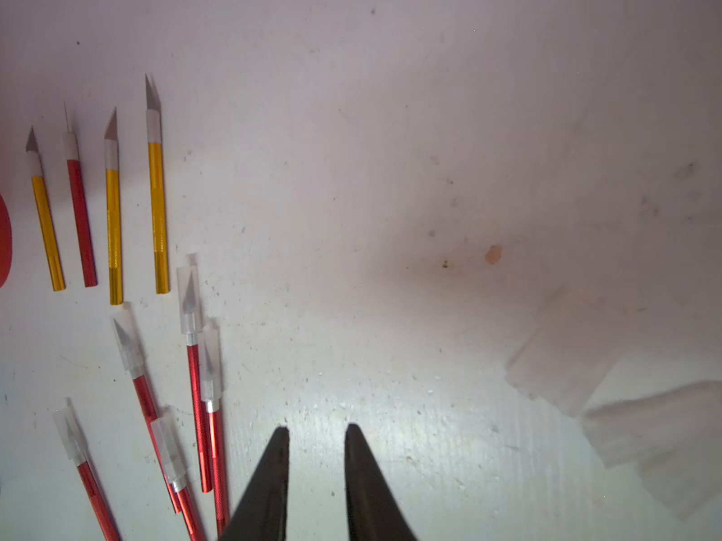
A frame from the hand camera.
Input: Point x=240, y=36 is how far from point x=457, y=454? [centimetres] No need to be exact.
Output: 24 cm
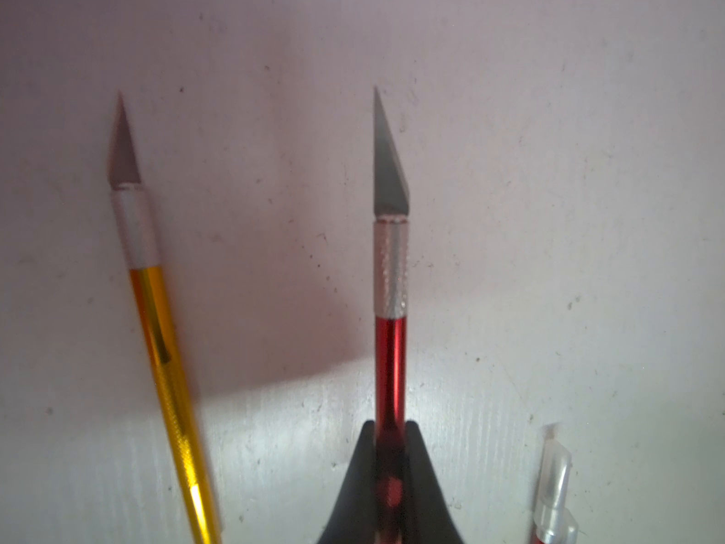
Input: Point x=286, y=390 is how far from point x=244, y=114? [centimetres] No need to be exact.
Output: 9 cm
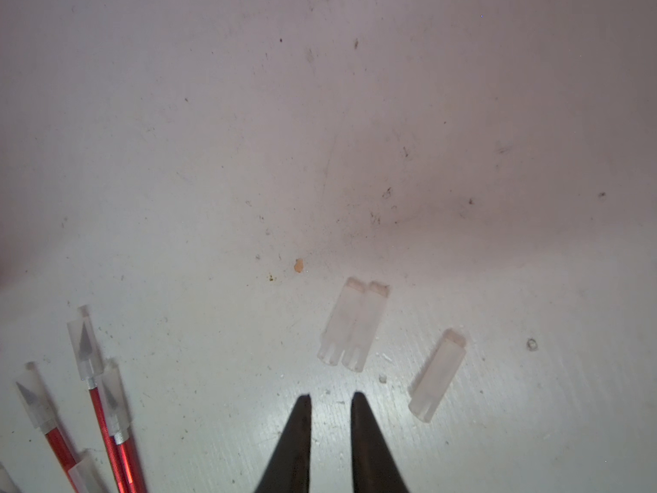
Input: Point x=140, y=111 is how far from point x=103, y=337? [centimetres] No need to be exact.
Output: 15 cm
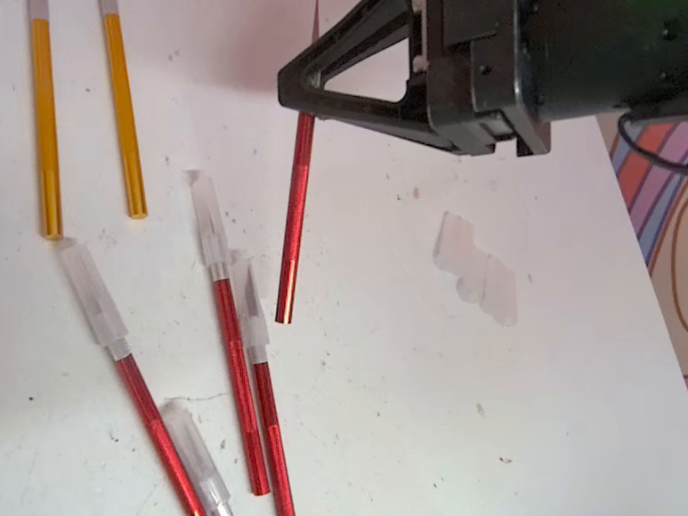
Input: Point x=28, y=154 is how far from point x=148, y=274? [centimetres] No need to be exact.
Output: 7 cm
